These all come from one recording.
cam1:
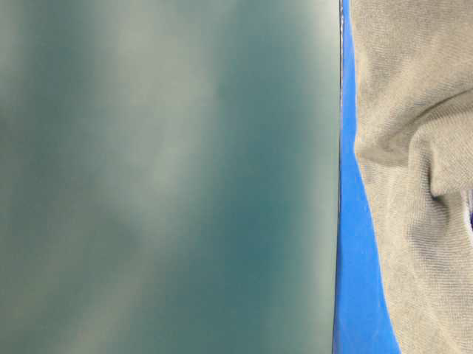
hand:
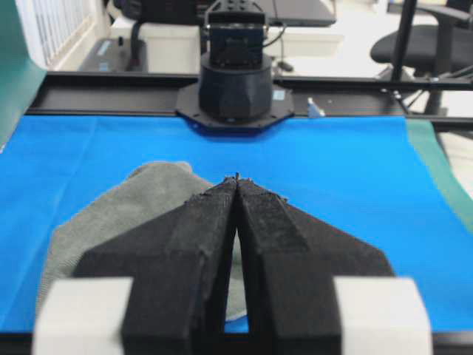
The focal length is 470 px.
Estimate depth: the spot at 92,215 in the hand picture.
about 20.7 inches
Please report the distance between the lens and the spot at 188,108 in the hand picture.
about 30.1 inches
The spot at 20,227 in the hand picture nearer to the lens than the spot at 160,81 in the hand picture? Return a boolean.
true
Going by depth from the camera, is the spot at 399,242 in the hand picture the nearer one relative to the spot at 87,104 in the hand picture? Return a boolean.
true
